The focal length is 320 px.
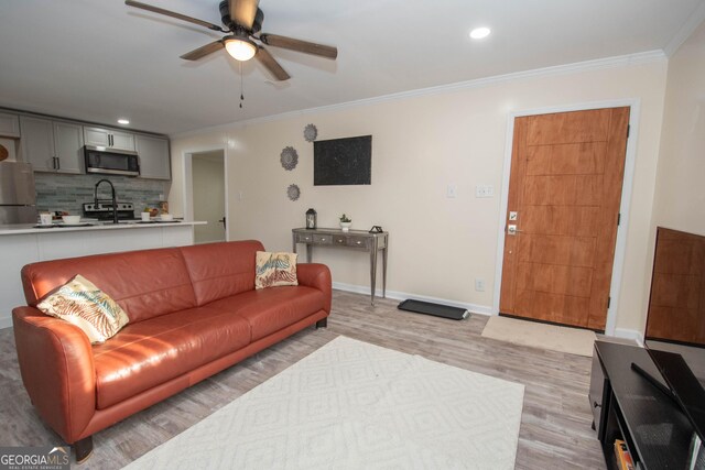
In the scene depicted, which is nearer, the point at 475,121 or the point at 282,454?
the point at 282,454

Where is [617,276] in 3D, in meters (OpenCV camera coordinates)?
(2.32, 0.37, 2.76)

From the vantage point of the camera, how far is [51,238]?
3.13 m

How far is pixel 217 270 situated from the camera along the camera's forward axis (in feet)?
8.61

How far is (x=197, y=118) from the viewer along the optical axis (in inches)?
187

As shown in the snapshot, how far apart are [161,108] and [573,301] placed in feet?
17.6

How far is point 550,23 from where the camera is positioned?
2.13 metres

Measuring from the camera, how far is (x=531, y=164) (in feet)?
9.84

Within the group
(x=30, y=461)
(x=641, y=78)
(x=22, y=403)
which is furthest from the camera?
(x=641, y=78)

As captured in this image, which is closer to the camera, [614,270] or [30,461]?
[30,461]

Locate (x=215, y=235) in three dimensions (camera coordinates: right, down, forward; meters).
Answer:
(-3.16, 0.00, 7.26)

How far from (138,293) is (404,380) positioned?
74.1 inches

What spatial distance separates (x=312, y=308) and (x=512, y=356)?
5.37 feet

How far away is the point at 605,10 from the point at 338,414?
2931 mm

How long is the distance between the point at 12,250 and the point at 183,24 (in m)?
2.61

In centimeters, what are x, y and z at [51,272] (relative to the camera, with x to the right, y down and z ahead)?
(-172, 21, 180)

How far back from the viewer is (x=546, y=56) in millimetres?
2613

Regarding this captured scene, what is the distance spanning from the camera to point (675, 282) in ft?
4.32

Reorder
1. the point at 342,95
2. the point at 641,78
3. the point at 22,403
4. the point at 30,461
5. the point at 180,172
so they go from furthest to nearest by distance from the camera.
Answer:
the point at 180,172 > the point at 342,95 > the point at 641,78 > the point at 22,403 > the point at 30,461

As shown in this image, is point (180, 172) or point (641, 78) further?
point (180, 172)

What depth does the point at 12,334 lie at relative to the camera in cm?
276

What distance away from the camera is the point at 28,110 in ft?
14.3

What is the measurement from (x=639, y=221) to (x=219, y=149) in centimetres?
550
